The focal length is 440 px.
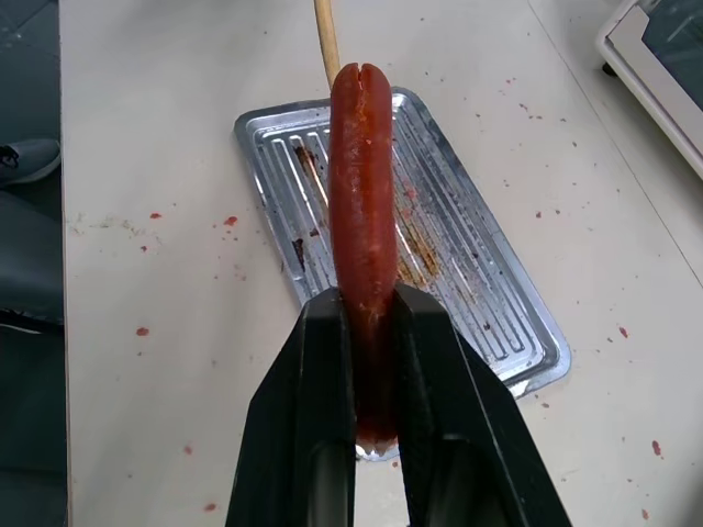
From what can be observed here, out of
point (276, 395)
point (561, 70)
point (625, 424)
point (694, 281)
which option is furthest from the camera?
point (561, 70)

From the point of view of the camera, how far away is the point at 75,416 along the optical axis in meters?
0.20

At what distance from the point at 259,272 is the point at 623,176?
0.960 ft

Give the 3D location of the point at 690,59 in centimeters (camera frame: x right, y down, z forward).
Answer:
(25.3, -15.0, 31.1)

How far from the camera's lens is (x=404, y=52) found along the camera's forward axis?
350 millimetres

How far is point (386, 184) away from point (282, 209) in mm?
175

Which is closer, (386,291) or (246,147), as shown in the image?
(386,291)

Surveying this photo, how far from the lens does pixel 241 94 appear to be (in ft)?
0.99

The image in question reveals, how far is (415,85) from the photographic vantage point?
13.23 inches

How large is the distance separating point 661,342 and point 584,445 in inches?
3.76

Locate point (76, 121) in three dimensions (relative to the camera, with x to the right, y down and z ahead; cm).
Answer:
(-16.9, -9.0, 27.0)

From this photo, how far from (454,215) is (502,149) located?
0.08m

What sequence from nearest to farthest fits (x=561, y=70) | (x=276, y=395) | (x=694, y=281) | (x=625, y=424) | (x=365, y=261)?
(x=276, y=395) → (x=365, y=261) → (x=625, y=424) → (x=694, y=281) → (x=561, y=70)

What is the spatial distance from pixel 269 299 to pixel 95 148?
0.14m

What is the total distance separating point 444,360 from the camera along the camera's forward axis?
6.8 centimetres

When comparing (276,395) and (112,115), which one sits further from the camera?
(112,115)

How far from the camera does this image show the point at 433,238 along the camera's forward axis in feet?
0.90

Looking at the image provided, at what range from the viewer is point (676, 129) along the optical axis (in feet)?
1.08

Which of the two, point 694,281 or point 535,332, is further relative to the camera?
point 694,281

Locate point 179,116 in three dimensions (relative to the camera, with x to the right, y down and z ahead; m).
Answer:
(-0.109, -0.098, 0.284)

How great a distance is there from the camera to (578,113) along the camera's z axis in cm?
35.9

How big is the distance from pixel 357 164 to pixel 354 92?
0.02 metres

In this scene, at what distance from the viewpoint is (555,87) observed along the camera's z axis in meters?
0.37
